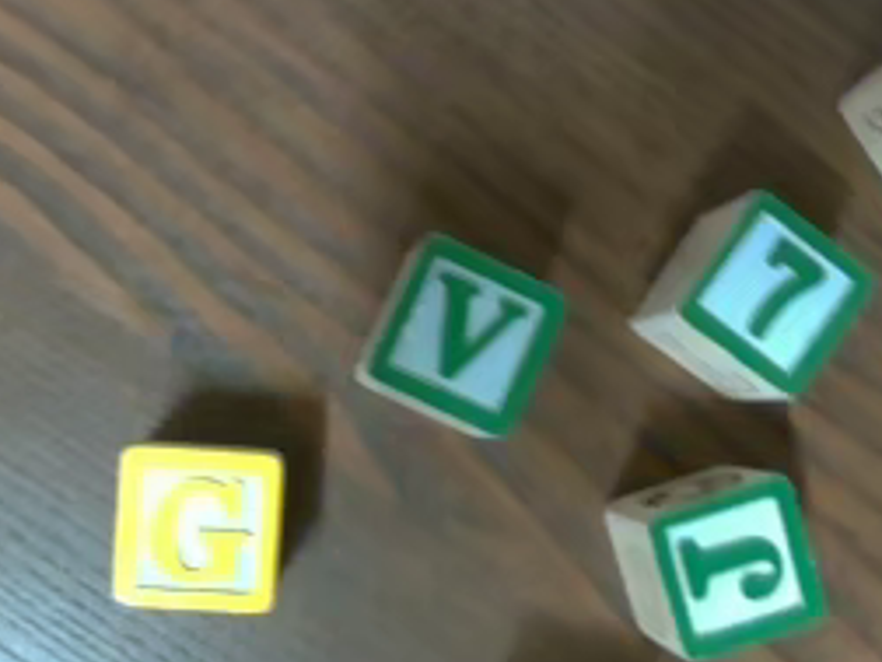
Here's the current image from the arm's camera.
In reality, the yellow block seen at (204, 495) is 3.0 cm wide.
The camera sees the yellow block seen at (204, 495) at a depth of 21.4 cm.
